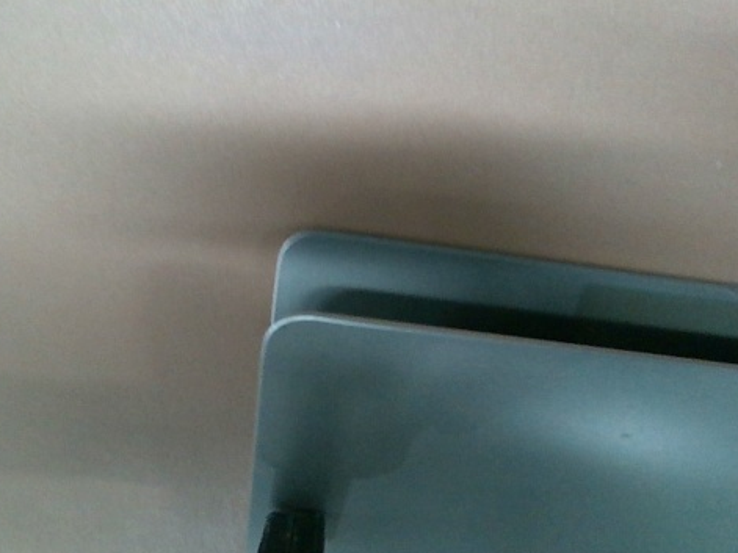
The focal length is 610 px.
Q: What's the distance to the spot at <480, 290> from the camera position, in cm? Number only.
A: 16.9
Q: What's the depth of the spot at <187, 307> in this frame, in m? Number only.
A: 0.170
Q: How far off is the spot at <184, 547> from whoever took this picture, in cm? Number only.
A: 19.9
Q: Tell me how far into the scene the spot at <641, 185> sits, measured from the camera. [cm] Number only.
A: 16.7
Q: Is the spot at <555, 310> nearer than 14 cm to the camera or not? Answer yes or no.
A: No
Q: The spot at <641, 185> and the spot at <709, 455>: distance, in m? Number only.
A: 0.074
